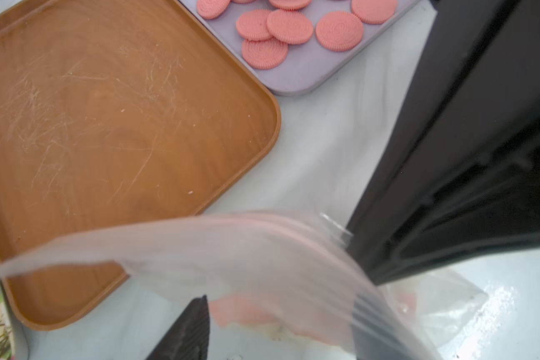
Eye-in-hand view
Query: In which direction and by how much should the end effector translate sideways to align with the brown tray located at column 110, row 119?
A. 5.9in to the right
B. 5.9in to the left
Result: B. 5.9in to the left
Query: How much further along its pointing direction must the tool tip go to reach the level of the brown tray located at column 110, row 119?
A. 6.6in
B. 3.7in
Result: A. 6.6in
